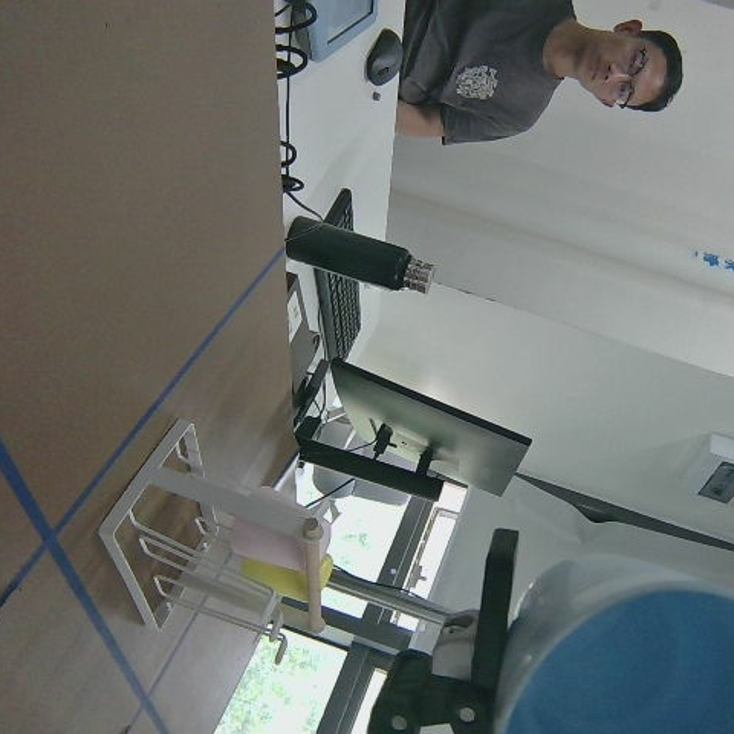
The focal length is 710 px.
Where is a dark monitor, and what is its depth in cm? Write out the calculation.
Position in the image: (470, 450)
Endpoints: (339, 398), (514, 471)
Apparent size = sqrt((514 - 339)^2 + (471 - 398)^2) = 190 px
True size ≈ 31.4 cm
Distance from the camera = focal length * true size / apparent size = 710 * 31.4 / 190 = 117.3 cm
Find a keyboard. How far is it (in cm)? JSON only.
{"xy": [340, 312], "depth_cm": 141.8}
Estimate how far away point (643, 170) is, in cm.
270.4
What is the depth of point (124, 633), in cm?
72.7
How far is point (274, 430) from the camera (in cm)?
98.9
